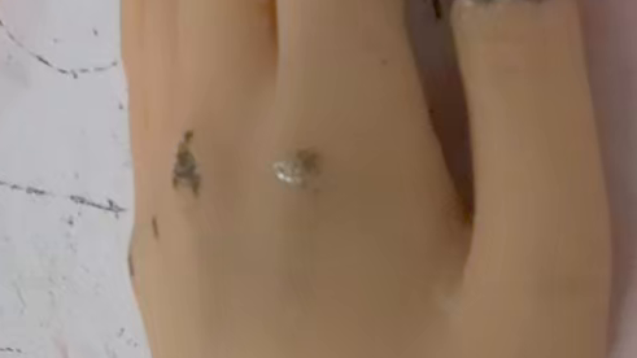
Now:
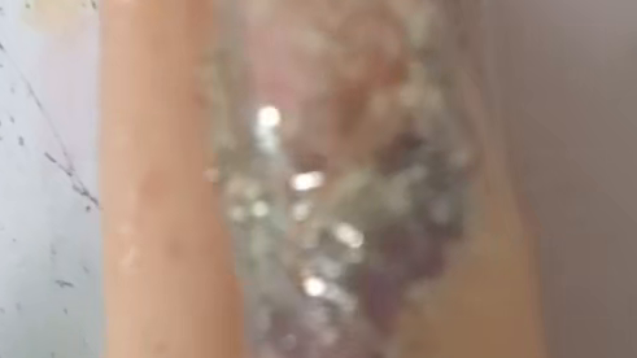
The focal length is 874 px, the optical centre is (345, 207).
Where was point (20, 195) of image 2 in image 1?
out of view
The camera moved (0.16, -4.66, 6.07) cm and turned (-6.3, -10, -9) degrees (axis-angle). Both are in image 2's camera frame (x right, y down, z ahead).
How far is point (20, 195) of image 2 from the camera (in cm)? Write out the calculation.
Same point in image 1: out of view, so can't triangulate
Estimated depth ≈ 23.2 cm
